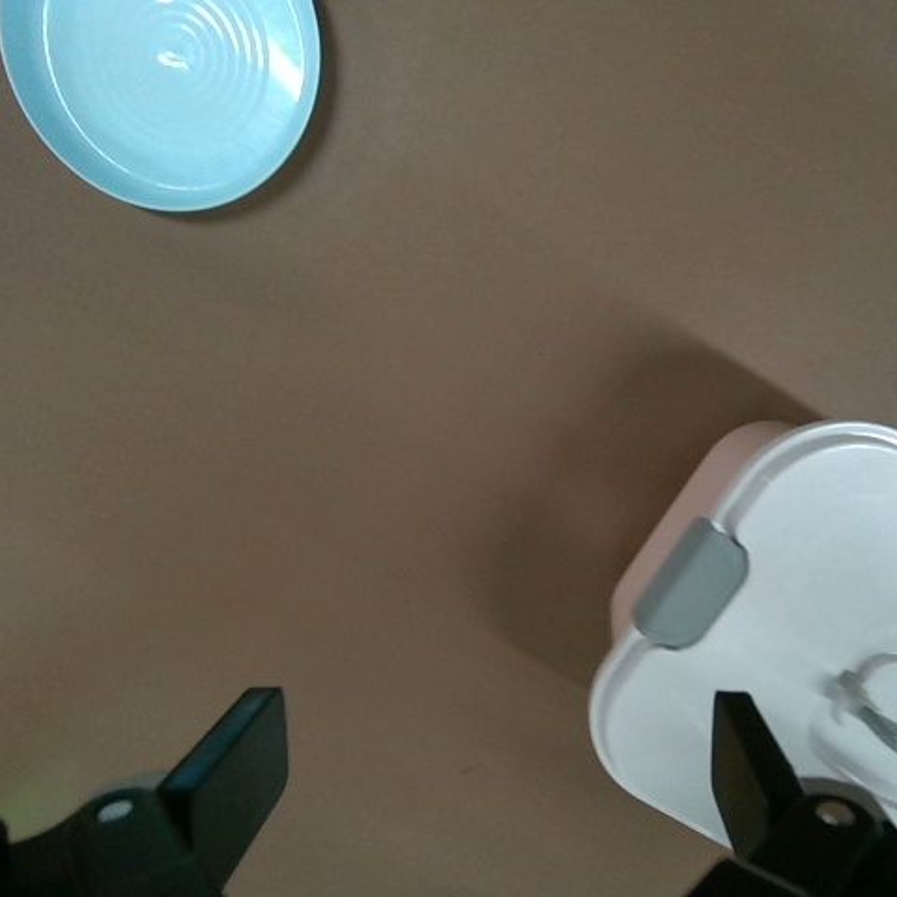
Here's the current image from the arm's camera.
Operator: how much do we translate the arm in the plane at right angles to the fingers to target the light blue plate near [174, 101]
A. right by 21.5 cm, down by 25.3 cm
B. right by 21.5 cm, up by 25.3 cm
C. left by 21.5 cm, down by 25.3 cm
D. left by 21.5 cm, up by 25.3 cm
Robot: D
Operator: How much further along its pointing direction must the tool tip go to reach the level of the light blue plate?
A. 20.0 cm
B. 29.6 cm
C. 43.7 cm
D. 64.7 cm
Robot: B
